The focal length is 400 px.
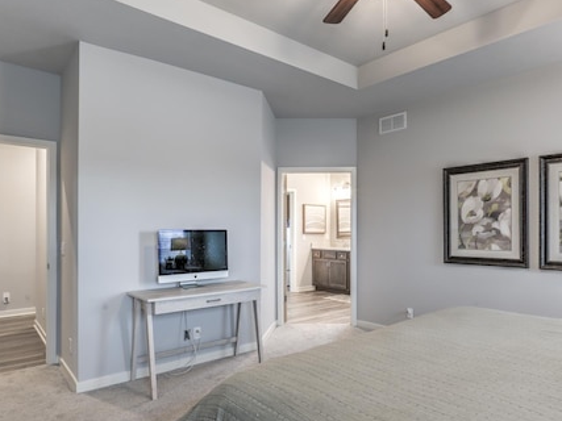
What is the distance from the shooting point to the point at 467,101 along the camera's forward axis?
3.80 m

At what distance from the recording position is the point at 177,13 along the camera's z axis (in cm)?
296

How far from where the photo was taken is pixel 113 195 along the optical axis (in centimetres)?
340

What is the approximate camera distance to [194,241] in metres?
3.59

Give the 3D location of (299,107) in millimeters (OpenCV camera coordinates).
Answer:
(237, -1183, 4688)

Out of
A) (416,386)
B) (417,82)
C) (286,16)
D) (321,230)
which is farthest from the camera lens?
(321,230)

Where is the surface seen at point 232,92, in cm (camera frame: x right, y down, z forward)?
(-45, -114, 406)

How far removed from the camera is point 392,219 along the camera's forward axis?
4.50 meters

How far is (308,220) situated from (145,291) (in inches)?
200

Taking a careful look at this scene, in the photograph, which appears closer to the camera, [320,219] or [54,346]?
[54,346]

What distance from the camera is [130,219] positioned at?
137 inches

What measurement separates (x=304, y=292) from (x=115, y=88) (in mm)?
5354

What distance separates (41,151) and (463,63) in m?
5.03

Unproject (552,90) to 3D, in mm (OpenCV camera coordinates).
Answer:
(2289, -1018, 3175)

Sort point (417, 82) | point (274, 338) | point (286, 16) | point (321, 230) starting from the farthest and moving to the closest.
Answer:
1. point (321, 230)
2. point (274, 338)
3. point (417, 82)
4. point (286, 16)

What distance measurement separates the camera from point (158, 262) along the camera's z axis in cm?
346

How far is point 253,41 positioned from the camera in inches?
131

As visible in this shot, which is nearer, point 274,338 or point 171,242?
point 171,242

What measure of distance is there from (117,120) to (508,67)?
3.29 meters

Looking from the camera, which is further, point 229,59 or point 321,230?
point 321,230

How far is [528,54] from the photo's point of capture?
9.97 ft

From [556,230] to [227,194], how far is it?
295cm

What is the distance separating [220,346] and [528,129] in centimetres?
345
